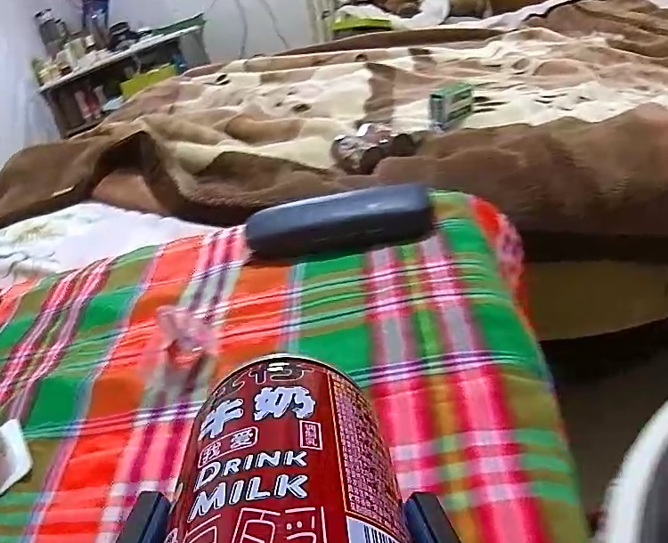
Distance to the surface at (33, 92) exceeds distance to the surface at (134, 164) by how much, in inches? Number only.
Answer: 48.0
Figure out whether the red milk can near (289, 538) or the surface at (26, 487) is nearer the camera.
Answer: red milk can near (289, 538)
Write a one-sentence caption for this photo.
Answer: A red can sits in front of a colourful plaid cloth with a dark case on it, near a bed with a brown and cream blanket.
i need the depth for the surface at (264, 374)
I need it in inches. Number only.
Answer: 4.9
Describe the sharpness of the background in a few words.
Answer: Somewhat soft and smeared
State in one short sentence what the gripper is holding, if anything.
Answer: The gripper is holding a red can labelled "Drink Milk".
